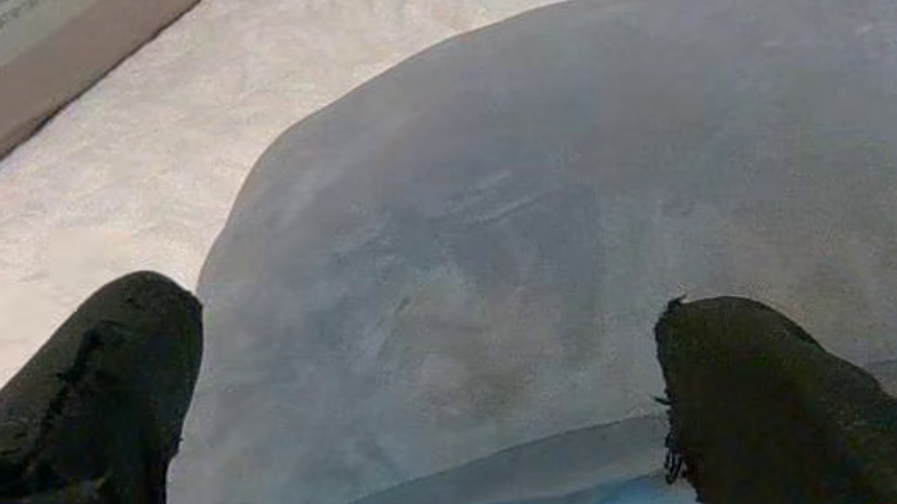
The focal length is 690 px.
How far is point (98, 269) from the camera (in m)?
0.515
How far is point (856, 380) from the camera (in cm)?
7.1
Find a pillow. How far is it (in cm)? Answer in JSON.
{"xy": [447, 261], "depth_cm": 20.5}
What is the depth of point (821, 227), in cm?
17.8
